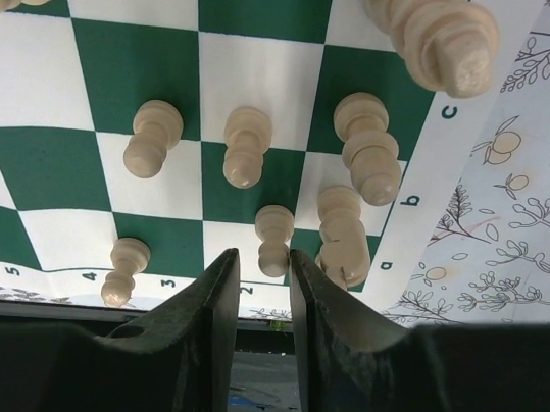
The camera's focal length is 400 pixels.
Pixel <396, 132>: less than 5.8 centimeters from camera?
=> no
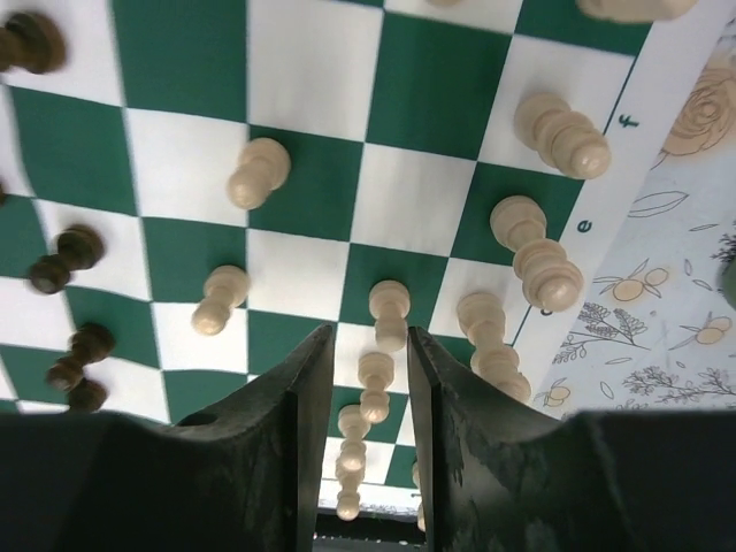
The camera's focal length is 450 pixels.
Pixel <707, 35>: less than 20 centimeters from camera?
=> yes
